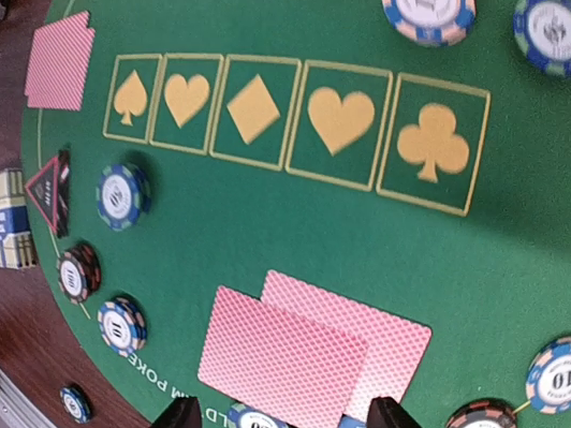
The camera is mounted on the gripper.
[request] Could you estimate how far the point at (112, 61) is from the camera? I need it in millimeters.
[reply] about 215 millimeters
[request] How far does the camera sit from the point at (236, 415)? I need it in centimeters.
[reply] about 19.4 centimeters
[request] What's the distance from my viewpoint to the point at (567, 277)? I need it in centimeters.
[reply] about 13.0 centimeters
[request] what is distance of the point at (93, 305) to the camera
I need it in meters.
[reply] about 0.246 meters
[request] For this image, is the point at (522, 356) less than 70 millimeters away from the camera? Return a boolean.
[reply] false
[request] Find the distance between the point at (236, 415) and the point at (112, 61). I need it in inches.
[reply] about 9.6 inches
